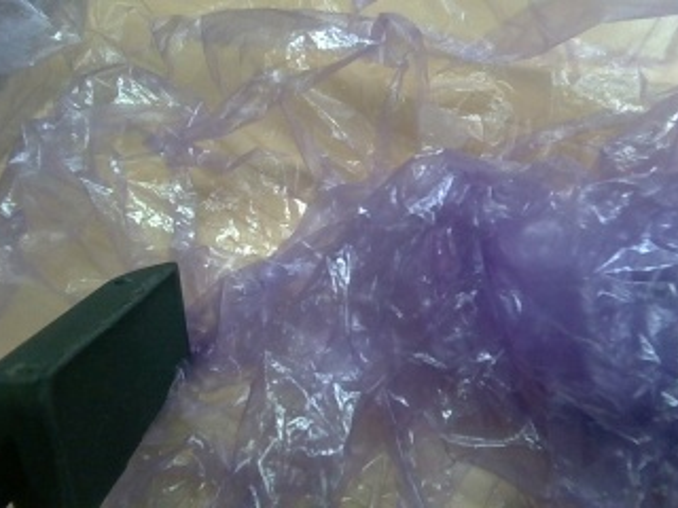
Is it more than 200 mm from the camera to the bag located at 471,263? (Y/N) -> N.
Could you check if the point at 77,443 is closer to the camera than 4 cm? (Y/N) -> N.
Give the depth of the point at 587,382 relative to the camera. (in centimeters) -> I'd say 7.2 cm.
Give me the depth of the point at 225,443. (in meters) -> It's about 0.078 m away.
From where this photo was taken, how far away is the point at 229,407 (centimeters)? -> About 8.2 cm from the camera.
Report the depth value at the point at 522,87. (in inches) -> The depth is 5.1 in.
